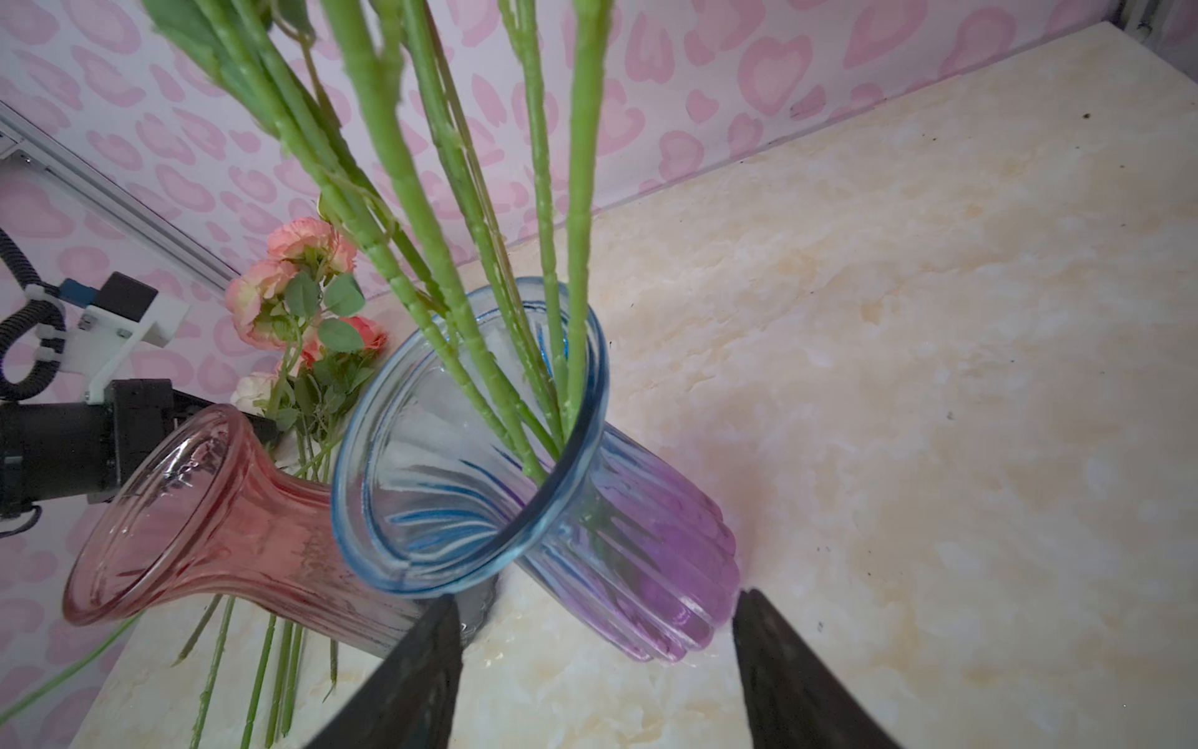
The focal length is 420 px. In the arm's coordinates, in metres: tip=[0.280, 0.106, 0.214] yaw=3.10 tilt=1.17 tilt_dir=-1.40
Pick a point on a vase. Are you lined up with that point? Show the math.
Vase: at (618, 534)
Going straight down, the gripper lands at: (748, 676)
Gap right in the picture ~ -0.018 m
Gap up in the picture ~ 0.037 m
Picture right, in the arm's axes = (cos(yaw), sin(yaw)) = (cos(3.10), sin(3.10)) = (-0.999, 0.042)
Picture up, in the arm's axes = (-sin(yaw), cos(yaw)) = (-0.042, -0.999)
Move = gap right * picture right + gap up * picture up = -0.018 * (-0.999, 0.042) + 0.037 * (-0.042, -0.999) = (0.016, -0.038) m
Target = tip + move = (0.280, 0.106) + (0.016, -0.038) = (0.296, 0.068) m
Distance to move = sqrt(0.016**2 + (-0.038)**2) = 0.041 m
Lined up (within 0.02 m)? 0.041 >= 0.02, so no
